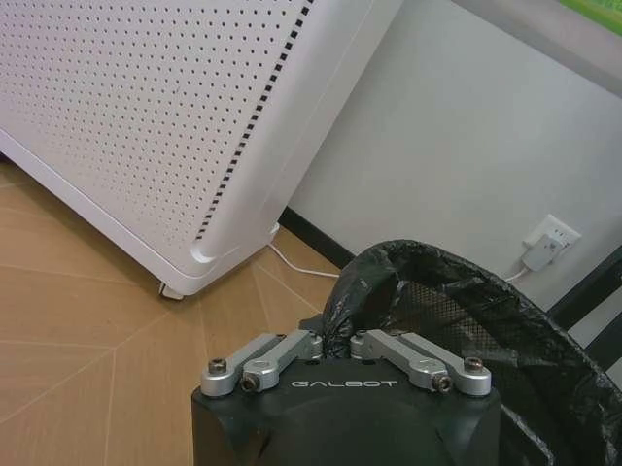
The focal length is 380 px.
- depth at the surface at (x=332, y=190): 105.2 cm
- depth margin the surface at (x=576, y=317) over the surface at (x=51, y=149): 13.8 cm
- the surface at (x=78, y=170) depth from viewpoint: 63.9 cm
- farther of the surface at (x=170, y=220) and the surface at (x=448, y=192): the surface at (x=448, y=192)
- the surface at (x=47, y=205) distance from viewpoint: 73.3 cm
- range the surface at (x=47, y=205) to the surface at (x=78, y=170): 15.8 cm
